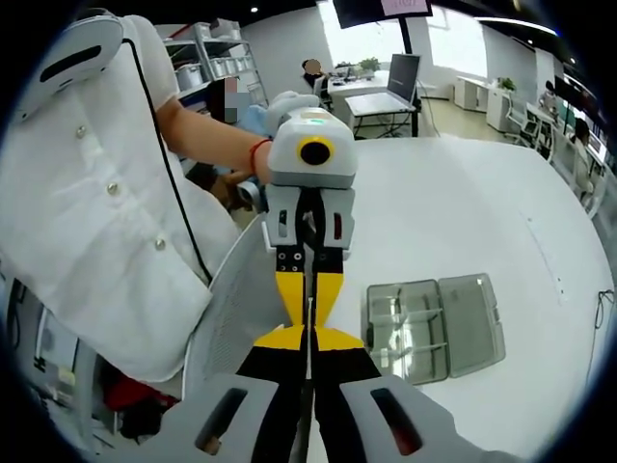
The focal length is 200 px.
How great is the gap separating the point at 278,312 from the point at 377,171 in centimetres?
47.6

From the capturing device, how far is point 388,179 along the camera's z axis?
52.6 cm

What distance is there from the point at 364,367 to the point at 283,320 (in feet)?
0.888

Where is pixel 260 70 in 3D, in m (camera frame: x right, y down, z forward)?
(-0.847, -2.877, 2.630)

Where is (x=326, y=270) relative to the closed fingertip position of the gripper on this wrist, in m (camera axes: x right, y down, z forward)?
(0.010, -0.034, 0.034)

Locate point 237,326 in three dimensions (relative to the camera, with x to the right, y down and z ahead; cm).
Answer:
(-10.0, 12.7, 25.2)

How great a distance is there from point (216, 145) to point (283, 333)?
0.265 m

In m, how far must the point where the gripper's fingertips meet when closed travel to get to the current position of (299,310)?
0.020

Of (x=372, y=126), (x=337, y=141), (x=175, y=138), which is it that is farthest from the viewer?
(x=372, y=126)

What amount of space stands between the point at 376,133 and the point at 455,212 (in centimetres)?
244.0

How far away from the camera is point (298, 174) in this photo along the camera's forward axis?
0.166 meters

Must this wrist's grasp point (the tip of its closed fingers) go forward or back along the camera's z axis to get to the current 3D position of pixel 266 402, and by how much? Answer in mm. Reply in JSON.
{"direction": "back", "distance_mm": 82}

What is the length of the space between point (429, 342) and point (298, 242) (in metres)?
0.271

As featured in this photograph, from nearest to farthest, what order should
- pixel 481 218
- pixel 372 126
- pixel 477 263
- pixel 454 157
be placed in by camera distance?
pixel 477 263 → pixel 481 218 → pixel 454 157 → pixel 372 126

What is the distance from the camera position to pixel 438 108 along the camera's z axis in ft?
9.522

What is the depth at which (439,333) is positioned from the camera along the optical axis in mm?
236

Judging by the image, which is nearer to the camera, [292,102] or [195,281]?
[292,102]

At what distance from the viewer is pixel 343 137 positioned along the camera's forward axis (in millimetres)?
137

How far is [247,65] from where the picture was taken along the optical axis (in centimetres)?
215.2

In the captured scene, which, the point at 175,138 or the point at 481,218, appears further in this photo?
the point at 481,218

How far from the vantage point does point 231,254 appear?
0.265 metres

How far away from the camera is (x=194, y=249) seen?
219mm

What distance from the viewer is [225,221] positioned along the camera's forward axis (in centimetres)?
30.4

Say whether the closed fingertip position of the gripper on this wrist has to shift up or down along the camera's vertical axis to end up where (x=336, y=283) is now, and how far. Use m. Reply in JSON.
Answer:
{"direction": "up", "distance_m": 0.024}

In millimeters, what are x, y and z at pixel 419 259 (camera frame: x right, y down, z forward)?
(214, 47, 351)

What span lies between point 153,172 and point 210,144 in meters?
0.098

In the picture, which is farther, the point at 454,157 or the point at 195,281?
the point at 454,157
